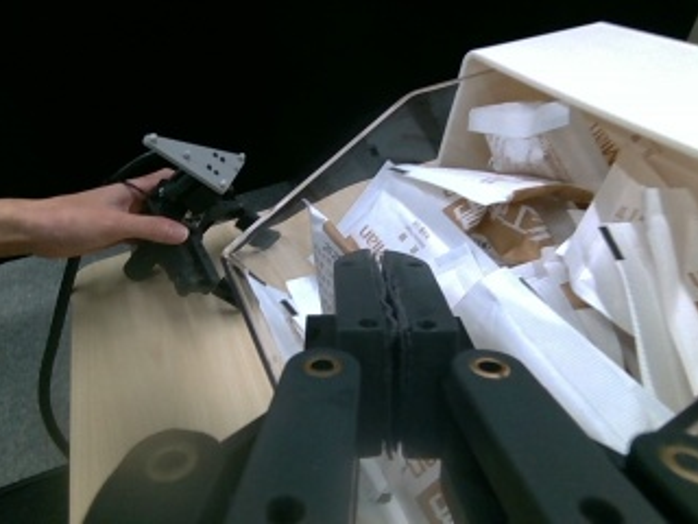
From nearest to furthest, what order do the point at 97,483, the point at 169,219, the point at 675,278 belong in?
the point at 675,278 < the point at 97,483 < the point at 169,219

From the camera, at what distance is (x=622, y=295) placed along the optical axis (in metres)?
0.121

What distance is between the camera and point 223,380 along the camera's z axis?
376mm

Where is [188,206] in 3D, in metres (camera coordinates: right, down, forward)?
(-0.140, -0.049, 0.411)

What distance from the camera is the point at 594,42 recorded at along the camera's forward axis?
171 millimetres

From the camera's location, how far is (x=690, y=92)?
135 mm

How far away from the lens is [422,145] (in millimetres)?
193

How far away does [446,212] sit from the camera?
160 mm

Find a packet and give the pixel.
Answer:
[528, 337]

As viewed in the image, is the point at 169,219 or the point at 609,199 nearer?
the point at 609,199

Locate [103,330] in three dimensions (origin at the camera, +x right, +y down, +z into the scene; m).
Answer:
(-0.226, 0.063, 0.429)

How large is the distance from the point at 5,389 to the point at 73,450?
1.167 metres

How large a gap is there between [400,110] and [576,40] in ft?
0.226

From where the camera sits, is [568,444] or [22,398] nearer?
[568,444]

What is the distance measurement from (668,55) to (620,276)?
0.087 m

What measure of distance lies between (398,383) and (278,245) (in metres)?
0.110

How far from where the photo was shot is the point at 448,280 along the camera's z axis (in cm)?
13.7

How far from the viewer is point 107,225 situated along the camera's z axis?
1.228 ft
